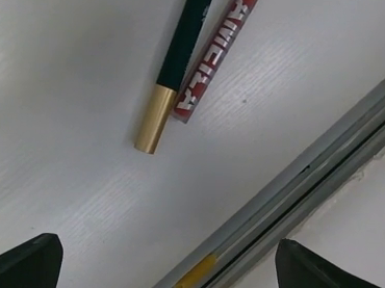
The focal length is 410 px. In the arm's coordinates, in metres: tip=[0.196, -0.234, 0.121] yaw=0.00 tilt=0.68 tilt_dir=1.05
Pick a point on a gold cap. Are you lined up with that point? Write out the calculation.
Gold cap: pixel (154, 120)
Spot straight below the gripper: (106, 176)
Gap right in the picture ~ 0.028 m
Gap up in the picture ~ 0.033 m
Picture right, in the arm's axes = (cos(yaw), sin(yaw)) = (cos(0.00), sin(0.00)) = (1.000, 0.000)
Picture up, in the arm's axes = (-sin(yaw), cos(yaw)) = (0.000, 1.000)
Move = gap right * picture right + gap up * picture up = 0.028 * (1.000, 0.000) + 0.033 * (0.000, 1.000) = (0.028, 0.033) m
Goal = tip + move = (0.196, -0.234) + (0.028, 0.033) = (0.224, -0.201) m
Distance to move = sqrt(0.028**2 + 0.033**2) = 0.043 m
Lined up (within 0.02 m)? 0.043 >= 0.02, so no
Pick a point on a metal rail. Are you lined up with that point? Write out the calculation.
Metal rail: pixel (296, 196)
Spot straight below the gripper: (106, 176)
Gap right in the picture ~ 0.140 m
Gap up in the picture ~ -0.028 m
Picture right, in the arm's axes = (cos(yaw), sin(yaw)) = (cos(0.00), sin(0.00)) = (1.000, 0.000)
Picture up, in the arm's axes = (-sin(yaw), cos(yaw)) = (0.000, 1.000)
Move = gap right * picture right + gap up * picture up = 0.140 * (1.000, 0.000) + (-0.028) * (0.000, 1.000) = (0.140, -0.028) m
Goal = tip + move = (0.196, -0.234) + (0.140, -0.028) = (0.336, -0.262) m
Distance to move = sqrt(0.140**2 + (-0.028)**2) = 0.143 m
Lined up (within 0.02 m)? 0.143 >= 0.02, so no
